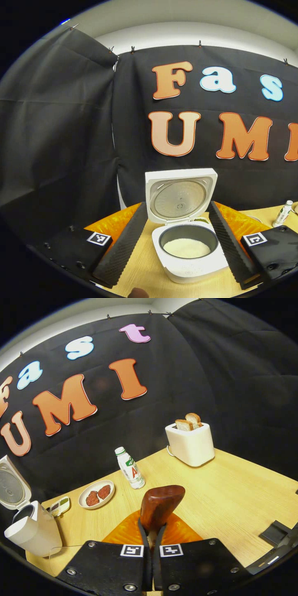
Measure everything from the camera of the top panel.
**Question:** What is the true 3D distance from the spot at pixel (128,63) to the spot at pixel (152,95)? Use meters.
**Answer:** 0.438 meters

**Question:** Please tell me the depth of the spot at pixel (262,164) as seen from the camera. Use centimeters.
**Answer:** That's 58.6 centimeters.

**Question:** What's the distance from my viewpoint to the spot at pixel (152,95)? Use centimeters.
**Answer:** 83.7 centimeters, roughly.

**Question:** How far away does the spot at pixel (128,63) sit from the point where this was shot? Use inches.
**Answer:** I'd say 34.3 inches.

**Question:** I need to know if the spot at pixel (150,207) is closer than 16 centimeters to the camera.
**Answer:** No

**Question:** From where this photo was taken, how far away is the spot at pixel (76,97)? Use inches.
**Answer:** Around 24.7 inches.

